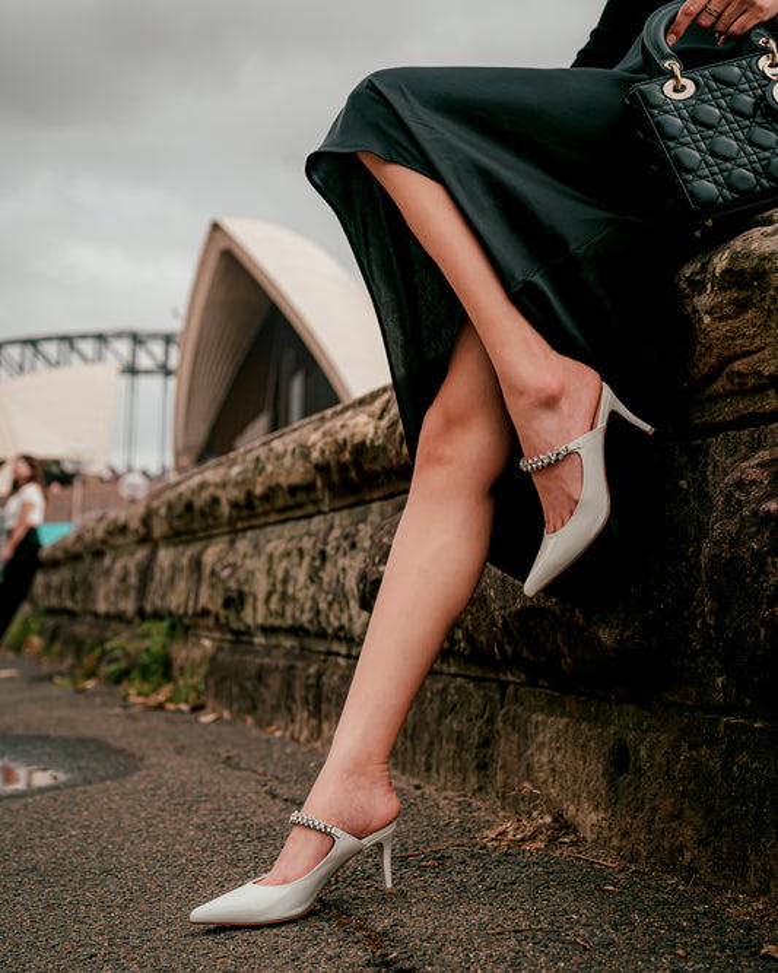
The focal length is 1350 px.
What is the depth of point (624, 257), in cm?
139.3
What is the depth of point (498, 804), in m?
1.658
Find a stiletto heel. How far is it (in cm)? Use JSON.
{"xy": [587, 501], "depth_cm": 133.8}
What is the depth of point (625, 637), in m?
1.435
